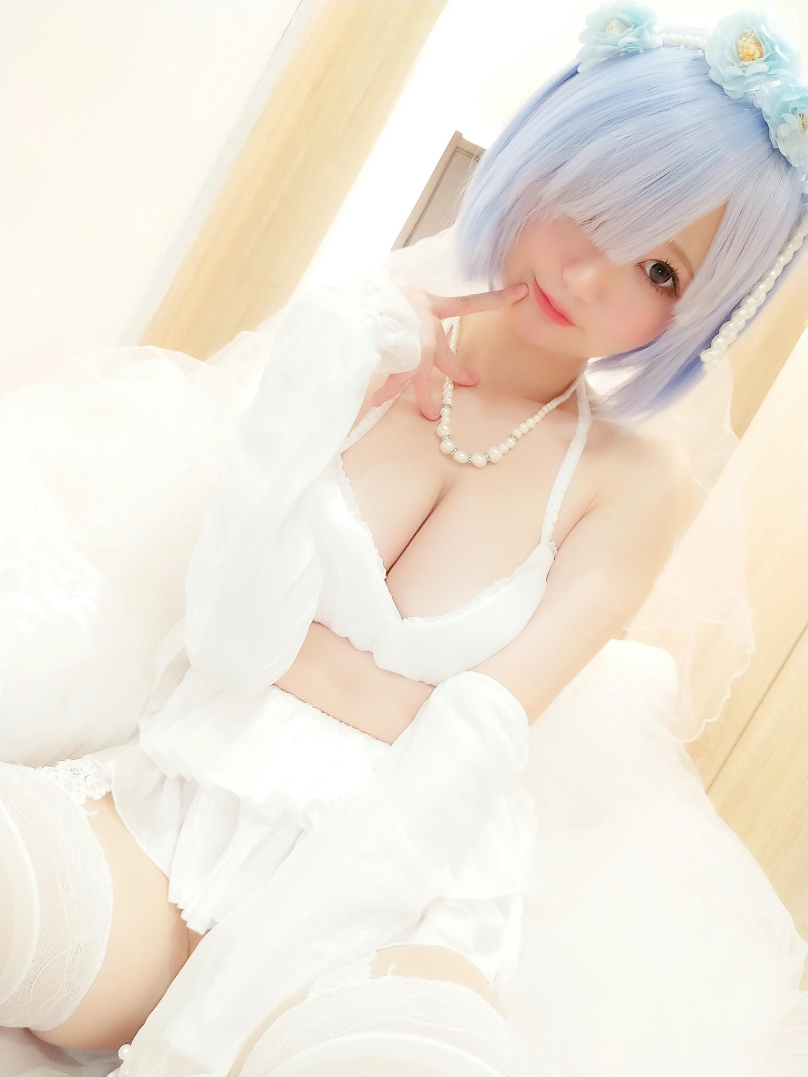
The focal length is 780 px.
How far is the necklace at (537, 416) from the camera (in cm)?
68.0
